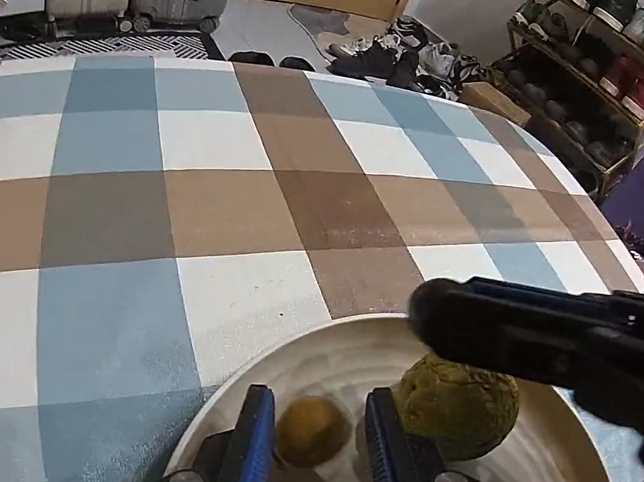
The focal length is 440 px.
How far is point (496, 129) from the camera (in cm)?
42.8
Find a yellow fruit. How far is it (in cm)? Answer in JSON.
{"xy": [310, 435], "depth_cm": 14.6}
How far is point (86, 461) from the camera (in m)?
0.129
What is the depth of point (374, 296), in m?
0.221
